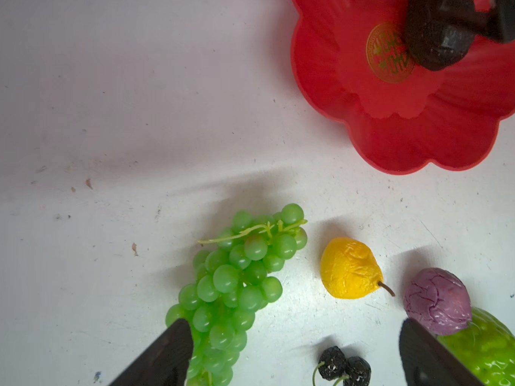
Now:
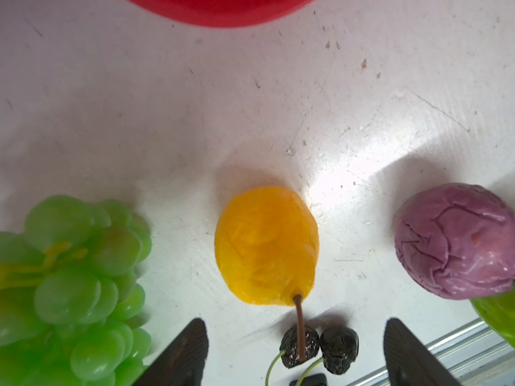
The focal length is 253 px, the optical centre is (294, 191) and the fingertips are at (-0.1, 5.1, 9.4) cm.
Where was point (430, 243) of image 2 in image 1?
[427, 292]
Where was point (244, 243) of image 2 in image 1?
[351, 256]
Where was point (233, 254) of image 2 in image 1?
[344, 259]
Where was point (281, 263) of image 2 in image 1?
[371, 267]
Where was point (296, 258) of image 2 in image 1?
[377, 268]
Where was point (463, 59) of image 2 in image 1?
[440, 212]
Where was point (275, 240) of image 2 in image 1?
[366, 258]
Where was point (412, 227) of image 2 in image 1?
[417, 284]
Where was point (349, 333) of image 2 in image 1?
[365, 363]
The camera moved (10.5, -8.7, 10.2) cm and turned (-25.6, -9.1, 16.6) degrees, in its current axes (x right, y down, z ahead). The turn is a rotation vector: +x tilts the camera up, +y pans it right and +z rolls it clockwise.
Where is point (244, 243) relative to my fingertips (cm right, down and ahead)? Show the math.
In image 1: (351, 256)
Lens distortion: small
Without the rotation = (351, 256) rotated by (25.6, 9.1, -16.6) degrees = (396, 116)
Shift in x = 396 − 244 = 152 px
Pixels from centre = 396 − 294 = 102 px
Depth = (focal length × move right − pixels from centre × move ahead) / shift = (253 × 10.5 − 102 × 10.2) / 152 = (2656.5 − 1040.4) / 152 = 1616.1 / 152 = 10.6 cm
Right of the camera = (x − centre x) × depth / focal length = (244 − 294) × 10.6 / 253 = -2.1 cm
Down from the camera = (y − centre y) × depth / focal length = (243 − 191) × 10.6 / 253 = 2.2 cm
Offset = (right, down, depth) − fingertips = (-2.1, 2.2, 10.6) − (-0.1, 5.1, 9.4) = (-2.0, -2.9, 1.2) cm
Between the fingers? no
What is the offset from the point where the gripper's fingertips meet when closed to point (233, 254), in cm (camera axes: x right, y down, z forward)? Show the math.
In image 1: (344, 259)
Lens distortion: small
Without the rotation = (344, 259) rotated by (25.6, 9.1, -16.6) degrees = (389, 122)
Shift in x = 389 − 233 = 156 px
Pixels from centre = 389 − 294 = 95 px
Depth = (focal length × move right − pixels from centre × move ahead) / shift = (253 × 10.5 − 95 × 10.2) / 156 = (2656.5 − 969) / 156 = 1687.5 / 156 = 10.8 cm
Right of the camera ≈ -2.6 cm
Down from the camera ≈ 2.5 cm
Offset = (right, down, depth) − fingertips = (-2.6, 2.5, 10.8) − (-0.1, 5.1, 9.4) = (-2.5, -2.6, 1.4) cm
Between the fingers? no
